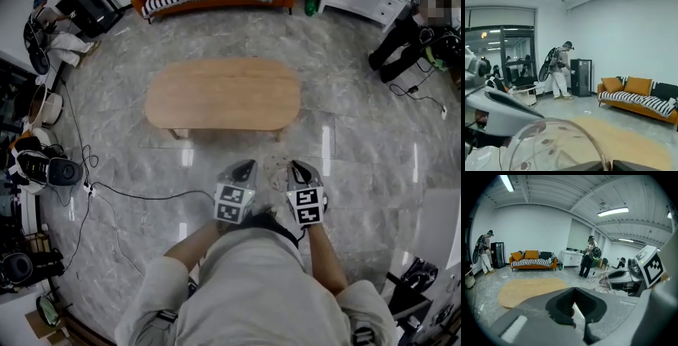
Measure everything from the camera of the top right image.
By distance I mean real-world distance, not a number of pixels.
Input: Now find how far point [614, 153] is from point [615, 122].
Output: About 4.0 feet.
Input: camera to point [528, 40] distance pls
Output: Its depth is about 11.1 feet.
Input: How much distance separates the camera from point [615, 122]?
Output: Roughly 5.6 feet.
Input: In this image, is point [614, 153] over 3.5 feet away from the camera? Write 1 for yes and 0 for no.
Output: 0
